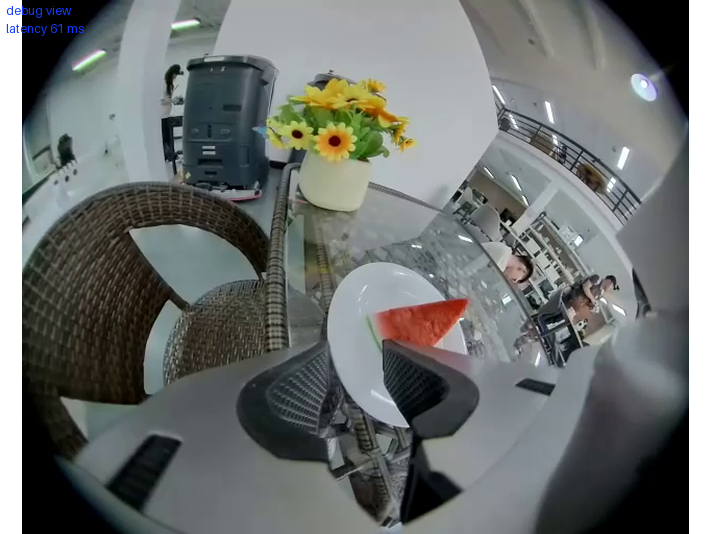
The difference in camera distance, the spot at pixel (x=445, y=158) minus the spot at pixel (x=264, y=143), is 99 cm.
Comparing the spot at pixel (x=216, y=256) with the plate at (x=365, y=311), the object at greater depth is the spot at pixel (x=216, y=256).
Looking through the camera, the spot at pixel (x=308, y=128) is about 12 cm away.
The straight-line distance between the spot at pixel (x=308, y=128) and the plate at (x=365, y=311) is 18 cm.
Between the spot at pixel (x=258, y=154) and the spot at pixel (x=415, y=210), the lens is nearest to the spot at pixel (x=415, y=210).
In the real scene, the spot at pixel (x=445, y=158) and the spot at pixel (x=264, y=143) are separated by 242 cm, point to point.
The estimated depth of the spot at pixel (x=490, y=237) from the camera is 139 cm.
